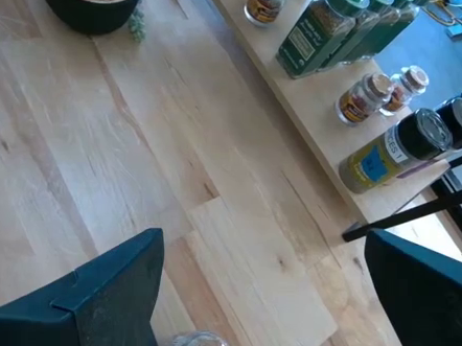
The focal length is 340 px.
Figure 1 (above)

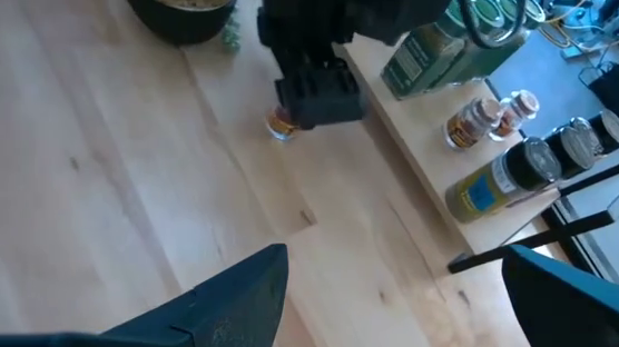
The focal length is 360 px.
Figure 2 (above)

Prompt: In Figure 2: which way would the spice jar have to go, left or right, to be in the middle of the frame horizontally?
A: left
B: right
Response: A

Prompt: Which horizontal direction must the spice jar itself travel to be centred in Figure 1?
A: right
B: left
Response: B

